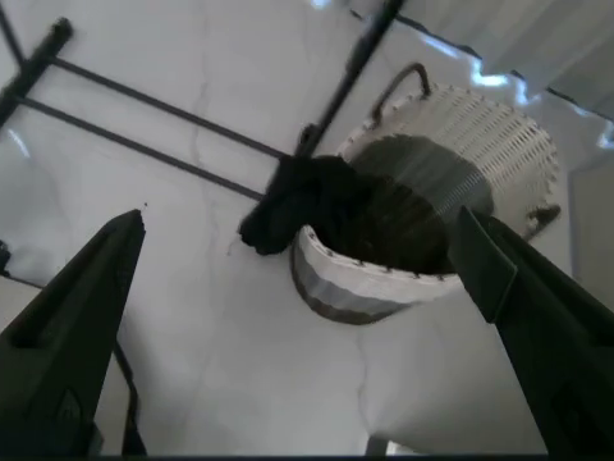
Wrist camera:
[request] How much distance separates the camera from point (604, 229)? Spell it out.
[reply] one thousand three hundred millimetres
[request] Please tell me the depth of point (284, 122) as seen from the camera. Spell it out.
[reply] one thousand one hundred eighty-six millimetres
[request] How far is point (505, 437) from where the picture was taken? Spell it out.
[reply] one thousand sixty-two millimetres
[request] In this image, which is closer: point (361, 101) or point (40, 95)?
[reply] point (40, 95)
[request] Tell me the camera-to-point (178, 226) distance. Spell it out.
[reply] nine hundred eighty-three millimetres
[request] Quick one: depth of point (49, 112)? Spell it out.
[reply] nine hundred sixty-eight millimetres
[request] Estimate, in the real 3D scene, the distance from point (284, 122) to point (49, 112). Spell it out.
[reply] six hundred sixteen millimetres
